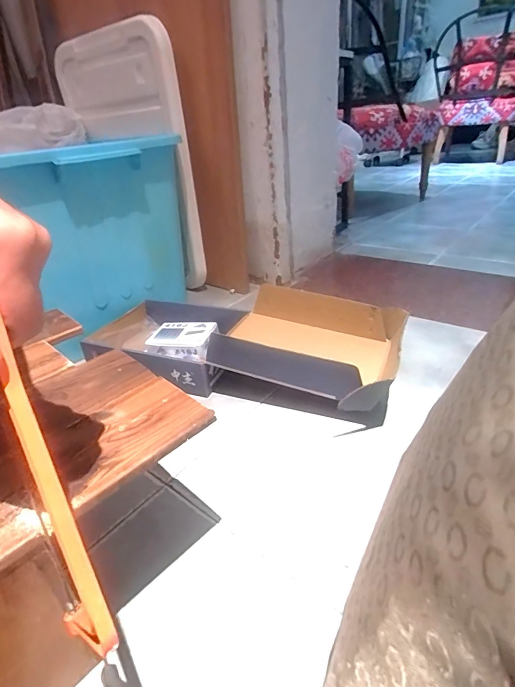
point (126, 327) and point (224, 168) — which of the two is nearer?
point (126, 327)

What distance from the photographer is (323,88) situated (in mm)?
1279

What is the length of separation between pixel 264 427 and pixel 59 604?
357mm

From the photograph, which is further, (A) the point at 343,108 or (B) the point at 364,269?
(A) the point at 343,108

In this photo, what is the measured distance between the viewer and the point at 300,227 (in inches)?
43.24

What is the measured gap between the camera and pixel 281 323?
73.8cm

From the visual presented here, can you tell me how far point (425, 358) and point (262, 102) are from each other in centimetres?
61.5

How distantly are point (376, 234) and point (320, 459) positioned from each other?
1022 mm

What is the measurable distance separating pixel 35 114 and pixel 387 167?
7.168 feet

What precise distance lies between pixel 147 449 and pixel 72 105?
1.081 metres

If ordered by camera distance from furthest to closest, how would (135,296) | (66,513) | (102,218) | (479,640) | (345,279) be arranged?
(345,279) > (135,296) > (102,218) > (66,513) > (479,640)

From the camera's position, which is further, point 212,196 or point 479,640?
point 212,196

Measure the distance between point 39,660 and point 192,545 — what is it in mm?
160

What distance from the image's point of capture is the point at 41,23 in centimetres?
116.5

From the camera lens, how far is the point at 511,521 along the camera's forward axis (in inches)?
5.46

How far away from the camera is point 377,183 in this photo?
88.03 inches

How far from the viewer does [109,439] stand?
31.5cm

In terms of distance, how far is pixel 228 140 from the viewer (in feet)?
2.941

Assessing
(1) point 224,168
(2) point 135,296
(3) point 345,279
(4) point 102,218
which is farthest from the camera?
(3) point 345,279

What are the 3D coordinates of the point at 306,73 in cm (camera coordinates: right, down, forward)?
(16.6, -91.3, 133.0)

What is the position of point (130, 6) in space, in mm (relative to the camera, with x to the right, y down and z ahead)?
(-278, -739, 860)

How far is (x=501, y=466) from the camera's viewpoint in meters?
0.153

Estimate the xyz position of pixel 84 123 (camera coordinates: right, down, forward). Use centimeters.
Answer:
(-44.4, -56.7, 101.0)
